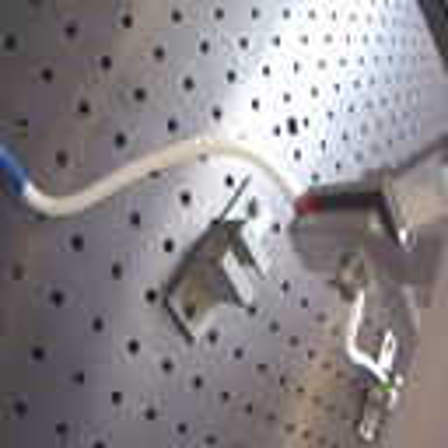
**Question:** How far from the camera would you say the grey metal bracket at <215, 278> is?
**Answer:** 22.2 cm

